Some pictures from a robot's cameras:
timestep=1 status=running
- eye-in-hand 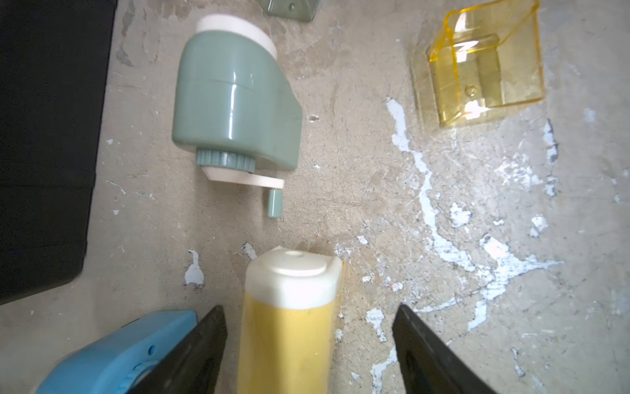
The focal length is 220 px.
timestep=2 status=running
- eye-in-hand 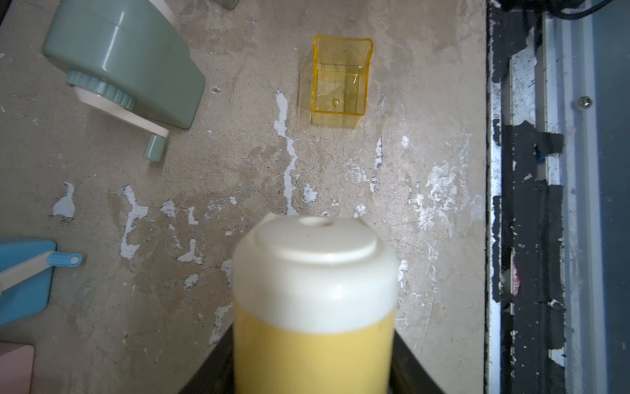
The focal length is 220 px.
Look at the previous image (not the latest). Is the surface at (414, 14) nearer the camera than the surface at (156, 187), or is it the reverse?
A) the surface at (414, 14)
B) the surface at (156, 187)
A
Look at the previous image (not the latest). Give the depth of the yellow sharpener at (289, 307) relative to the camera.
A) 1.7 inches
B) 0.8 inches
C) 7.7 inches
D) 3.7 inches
D
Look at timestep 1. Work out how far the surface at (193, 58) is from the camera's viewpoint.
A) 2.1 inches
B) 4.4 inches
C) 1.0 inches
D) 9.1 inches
B
